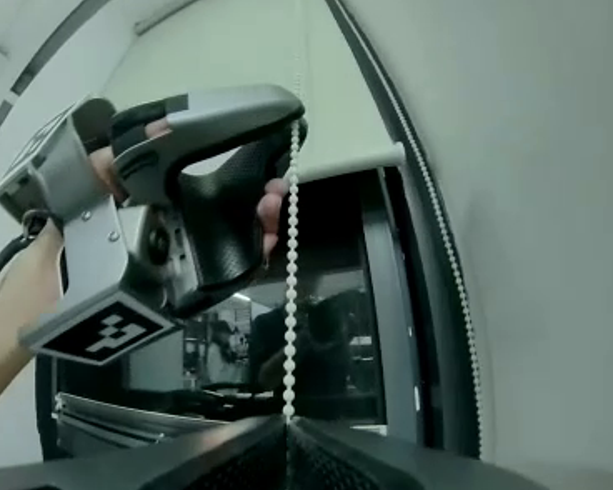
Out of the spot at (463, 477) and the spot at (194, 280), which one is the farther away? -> spot at (194, 280)
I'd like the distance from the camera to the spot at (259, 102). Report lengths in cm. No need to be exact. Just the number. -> 13
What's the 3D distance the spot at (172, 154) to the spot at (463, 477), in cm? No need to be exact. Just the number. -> 17
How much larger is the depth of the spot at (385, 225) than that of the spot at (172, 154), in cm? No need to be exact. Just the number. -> 17
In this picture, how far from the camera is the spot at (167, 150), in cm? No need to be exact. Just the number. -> 12
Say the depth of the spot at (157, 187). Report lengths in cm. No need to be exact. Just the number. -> 13
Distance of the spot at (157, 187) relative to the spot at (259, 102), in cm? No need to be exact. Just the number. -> 7
